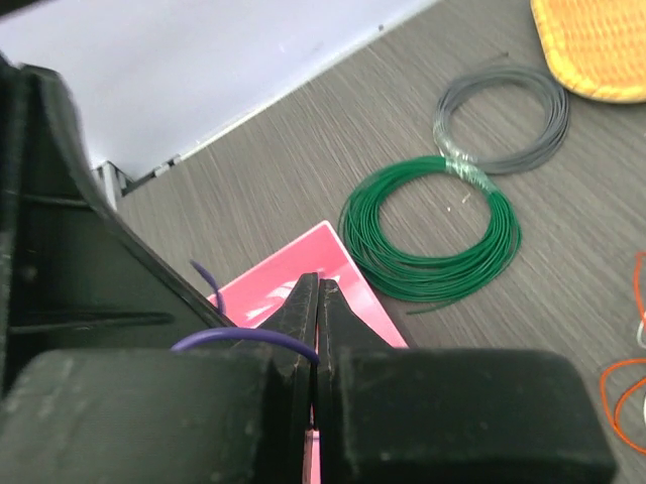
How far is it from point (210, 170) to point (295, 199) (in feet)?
0.411

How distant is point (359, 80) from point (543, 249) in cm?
26.8

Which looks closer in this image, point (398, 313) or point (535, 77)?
point (398, 313)

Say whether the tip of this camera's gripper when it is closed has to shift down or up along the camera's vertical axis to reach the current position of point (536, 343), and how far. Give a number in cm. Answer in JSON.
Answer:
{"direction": "down", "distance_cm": 5.3}

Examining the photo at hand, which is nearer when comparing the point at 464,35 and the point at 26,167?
the point at 26,167

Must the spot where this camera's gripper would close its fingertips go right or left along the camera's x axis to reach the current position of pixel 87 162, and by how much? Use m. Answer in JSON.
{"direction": "left", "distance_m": 0.072}

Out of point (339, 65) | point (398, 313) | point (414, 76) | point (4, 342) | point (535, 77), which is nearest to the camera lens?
point (4, 342)

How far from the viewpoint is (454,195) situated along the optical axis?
34.3 cm

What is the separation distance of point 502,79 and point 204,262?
34.2 centimetres

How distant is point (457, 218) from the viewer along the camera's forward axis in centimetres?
33.3

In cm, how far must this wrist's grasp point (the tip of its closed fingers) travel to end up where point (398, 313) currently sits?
18.1

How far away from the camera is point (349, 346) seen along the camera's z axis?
0.083 meters

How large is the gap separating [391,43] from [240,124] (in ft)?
0.653

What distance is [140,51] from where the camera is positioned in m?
0.443

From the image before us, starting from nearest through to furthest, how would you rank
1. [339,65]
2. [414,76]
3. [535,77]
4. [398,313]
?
[398,313], [535,77], [414,76], [339,65]

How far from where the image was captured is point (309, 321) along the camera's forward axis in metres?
0.098

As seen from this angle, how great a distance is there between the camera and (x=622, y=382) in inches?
9.76

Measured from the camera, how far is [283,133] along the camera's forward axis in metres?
0.446

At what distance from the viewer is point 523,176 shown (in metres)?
0.330

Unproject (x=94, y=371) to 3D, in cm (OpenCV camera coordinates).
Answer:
(-1.9, 1.1, 3.3)

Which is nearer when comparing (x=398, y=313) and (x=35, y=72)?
(x=35, y=72)

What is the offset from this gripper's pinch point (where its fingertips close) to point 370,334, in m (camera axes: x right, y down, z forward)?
(0.013, 0.003, -0.059)

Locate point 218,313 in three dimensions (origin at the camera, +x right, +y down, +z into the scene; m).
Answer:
(-0.042, 0.028, 0.156)

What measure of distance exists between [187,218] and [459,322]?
30.3 cm

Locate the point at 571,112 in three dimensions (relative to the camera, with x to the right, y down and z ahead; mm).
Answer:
(215, -112, 340)

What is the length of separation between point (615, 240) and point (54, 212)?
33.8cm

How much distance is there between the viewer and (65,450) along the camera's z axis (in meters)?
0.029
